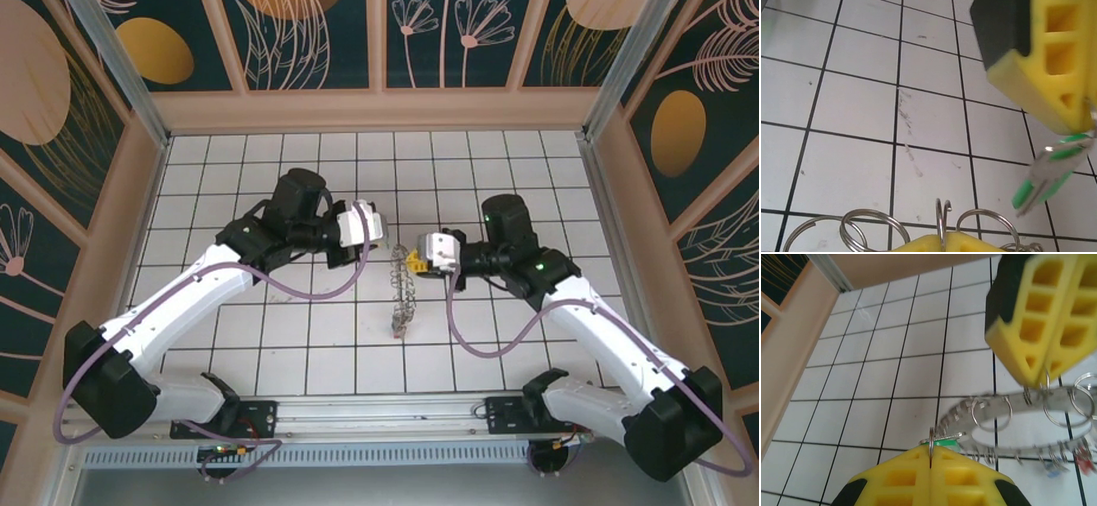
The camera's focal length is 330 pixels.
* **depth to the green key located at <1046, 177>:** 0.12 meters
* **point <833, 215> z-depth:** 0.32 meters
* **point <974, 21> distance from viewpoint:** 0.13 meters
